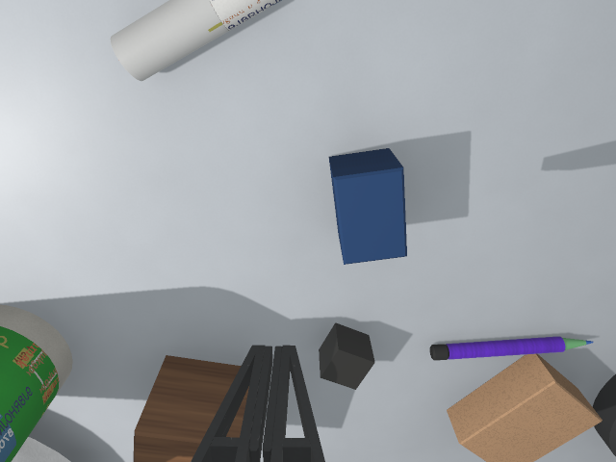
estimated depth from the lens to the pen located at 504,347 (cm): 23
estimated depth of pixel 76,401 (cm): 25
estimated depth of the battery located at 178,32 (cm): 15
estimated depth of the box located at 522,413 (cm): 23
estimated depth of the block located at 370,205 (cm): 16
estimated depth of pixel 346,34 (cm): 16
